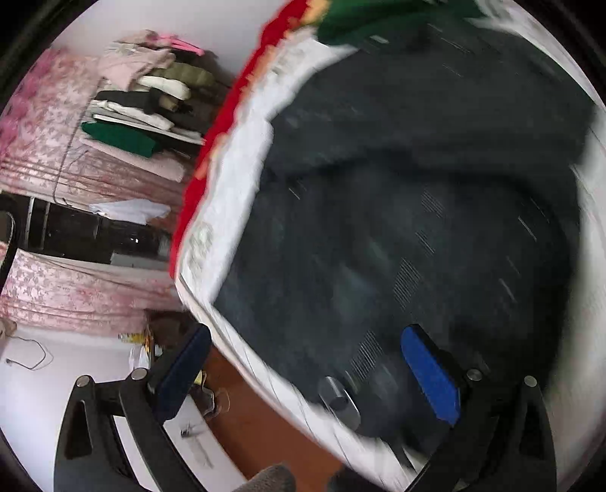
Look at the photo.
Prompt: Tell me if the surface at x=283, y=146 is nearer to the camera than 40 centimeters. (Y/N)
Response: Y

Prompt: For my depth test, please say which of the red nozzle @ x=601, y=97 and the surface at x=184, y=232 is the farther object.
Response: I can't see the red nozzle here.

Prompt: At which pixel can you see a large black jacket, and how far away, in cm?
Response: x=416, y=189, 19.1 centimeters

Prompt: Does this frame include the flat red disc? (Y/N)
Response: N

